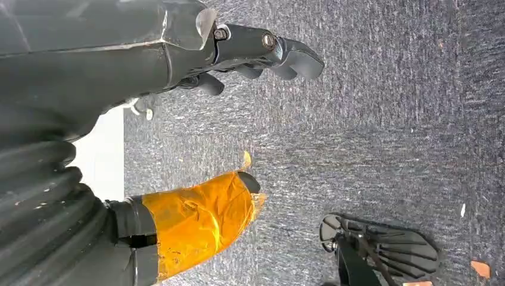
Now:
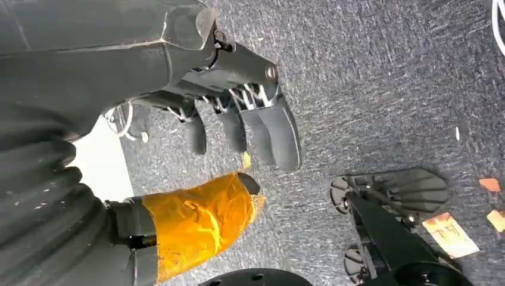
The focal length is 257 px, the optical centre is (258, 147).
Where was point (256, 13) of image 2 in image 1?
[294, 28]
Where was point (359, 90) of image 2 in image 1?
[376, 137]
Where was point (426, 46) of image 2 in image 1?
[457, 115]
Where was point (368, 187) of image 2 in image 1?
[360, 236]
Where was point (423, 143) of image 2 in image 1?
[425, 208]
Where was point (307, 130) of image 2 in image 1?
[314, 159]
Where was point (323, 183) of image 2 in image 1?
[315, 215]
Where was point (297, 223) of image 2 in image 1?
[279, 244]
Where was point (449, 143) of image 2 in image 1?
[452, 216]
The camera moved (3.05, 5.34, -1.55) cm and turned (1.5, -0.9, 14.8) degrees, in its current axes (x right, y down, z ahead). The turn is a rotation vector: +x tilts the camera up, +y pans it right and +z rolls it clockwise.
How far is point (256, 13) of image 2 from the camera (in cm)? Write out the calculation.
Match in image 1: (294, 28)
Lens distortion: small
Without the rotation = (294, 28) rotated by (-1.5, 0.9, -14.8) degrees = (267, 30)
Disparity in y = 30 - 13 = 17 px
Pixels from centre = 30 - 147 = -117 px
Depth = (focal length · move down - pixels from centre · move ahead) / disparity = (257 · 5.34 - (-117) · (-1.55)) / 17 = (1372.38 - 181.35) / 17 = 1191.03 / 17 = 70.1 cm
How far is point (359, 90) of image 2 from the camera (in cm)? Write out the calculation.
Match in image 1: (376, 137)
Lens distortion: small
Without the rotation = (376, 137) rotated by (-1.5, 0.9, -14.8) degrees = (375, 113)
Disparity in y = 113 - 90 = 23 px
Pixels from centre = 113 - 147 = -34 px
Depth = (focal length · move down - pixels from centre · move ahead) / disparity = (257 · 5.34 - (-34) · (-1.55)) / 23 = (1372.38 - 52.7) / 23 = 1319.68 / 23 = 57.4 cm
